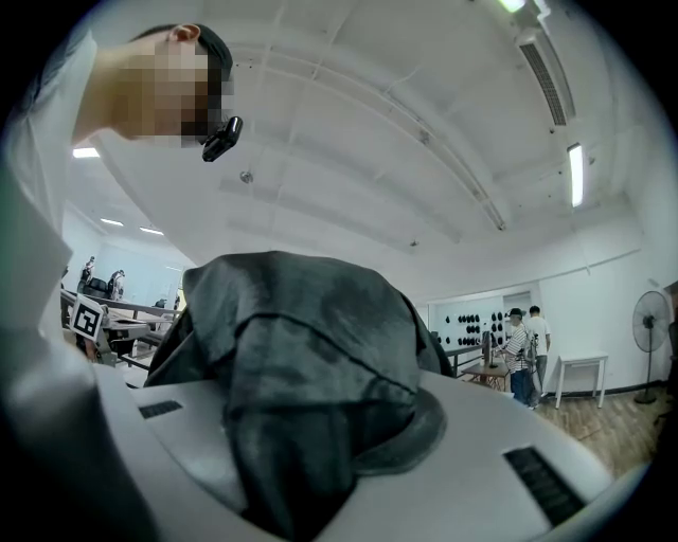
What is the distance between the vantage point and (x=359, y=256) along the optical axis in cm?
531.6

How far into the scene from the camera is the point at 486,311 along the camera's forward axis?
3656mm

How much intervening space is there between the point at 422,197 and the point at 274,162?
2.693 m

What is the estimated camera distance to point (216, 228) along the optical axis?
360.6 centimetres

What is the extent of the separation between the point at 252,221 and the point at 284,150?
2377 millimetres

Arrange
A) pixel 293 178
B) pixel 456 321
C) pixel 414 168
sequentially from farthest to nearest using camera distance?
pixel 456 321 → pixel 293 178 → pixel 414 168

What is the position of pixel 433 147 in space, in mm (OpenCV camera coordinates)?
(1231, -1679, 1565)

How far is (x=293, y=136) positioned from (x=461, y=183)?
2581 millimetres

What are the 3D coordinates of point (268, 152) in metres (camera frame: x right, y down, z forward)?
(-1.111, -1.962, 2.045)

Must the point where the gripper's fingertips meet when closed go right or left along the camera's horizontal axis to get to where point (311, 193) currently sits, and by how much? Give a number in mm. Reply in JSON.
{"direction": "left", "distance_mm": 528}

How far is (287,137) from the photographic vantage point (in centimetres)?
179.7

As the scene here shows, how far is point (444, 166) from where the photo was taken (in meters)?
1.737

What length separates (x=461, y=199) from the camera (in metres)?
2.405

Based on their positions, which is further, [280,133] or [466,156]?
[280,133]

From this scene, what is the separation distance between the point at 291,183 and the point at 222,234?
9.349ft

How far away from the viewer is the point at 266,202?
3217 mm

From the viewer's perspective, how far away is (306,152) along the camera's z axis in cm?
207.0

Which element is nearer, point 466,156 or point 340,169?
point 466,156

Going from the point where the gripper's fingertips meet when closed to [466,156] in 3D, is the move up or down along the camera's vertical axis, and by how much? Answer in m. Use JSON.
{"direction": "up", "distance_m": 1.614}

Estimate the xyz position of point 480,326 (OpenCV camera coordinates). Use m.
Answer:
(4.218, 1.485, 3.751)

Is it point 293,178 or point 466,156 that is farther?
point 293,178

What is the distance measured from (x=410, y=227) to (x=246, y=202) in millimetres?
3883

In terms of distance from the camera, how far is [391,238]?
13.835ft

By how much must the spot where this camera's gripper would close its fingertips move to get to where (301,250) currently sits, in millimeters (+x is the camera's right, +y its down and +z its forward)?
(-1241, -933, 5108)

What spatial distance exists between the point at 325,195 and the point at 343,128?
1.390 metres

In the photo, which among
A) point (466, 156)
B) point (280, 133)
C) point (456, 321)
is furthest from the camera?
point (456, 321)

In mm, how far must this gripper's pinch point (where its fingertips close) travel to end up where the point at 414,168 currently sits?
2914
